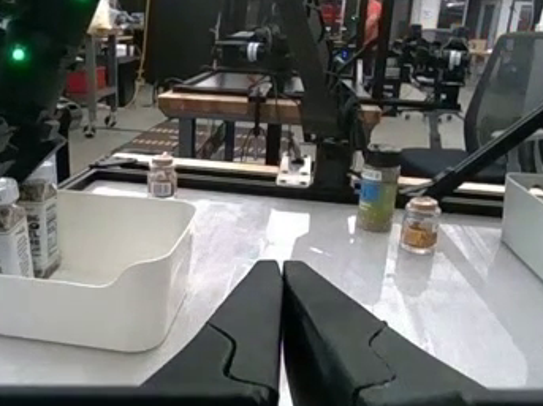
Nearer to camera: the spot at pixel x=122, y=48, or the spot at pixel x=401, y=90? The spot at pixel x=401, y=90
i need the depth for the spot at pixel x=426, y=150 About 2.48 meters
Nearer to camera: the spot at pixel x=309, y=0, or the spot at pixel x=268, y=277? The spot at pixel x=268, y=277
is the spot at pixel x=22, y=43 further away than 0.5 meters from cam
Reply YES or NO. NO
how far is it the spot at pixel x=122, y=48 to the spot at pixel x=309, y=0 About 4.38 meters
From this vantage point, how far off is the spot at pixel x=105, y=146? About 4.23 meters
